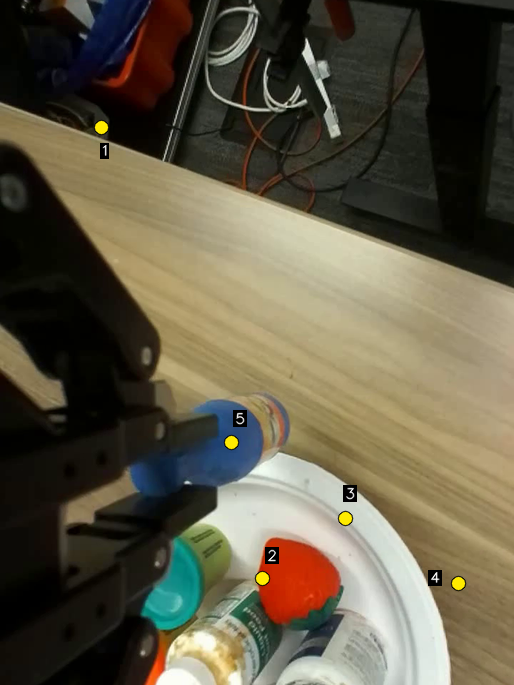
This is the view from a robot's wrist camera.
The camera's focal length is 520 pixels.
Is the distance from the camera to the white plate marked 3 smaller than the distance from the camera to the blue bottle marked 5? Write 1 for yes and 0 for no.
0
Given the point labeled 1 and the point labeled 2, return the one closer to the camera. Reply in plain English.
Looks like the point labeled 2.
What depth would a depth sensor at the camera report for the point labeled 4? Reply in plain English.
The point labeled 4 sits about 0.274m away.
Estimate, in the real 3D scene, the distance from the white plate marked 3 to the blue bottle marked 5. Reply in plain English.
approx 0.127m
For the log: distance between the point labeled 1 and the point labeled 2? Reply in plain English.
1.497m or so.
